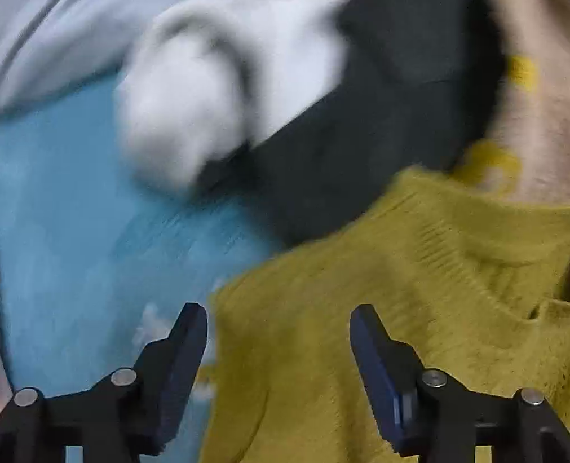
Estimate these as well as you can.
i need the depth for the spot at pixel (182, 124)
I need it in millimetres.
About 166 mm.
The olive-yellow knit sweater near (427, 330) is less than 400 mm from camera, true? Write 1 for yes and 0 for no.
1
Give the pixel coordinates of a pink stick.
No pink stick visible.
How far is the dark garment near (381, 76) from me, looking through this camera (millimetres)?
About 166 mm.
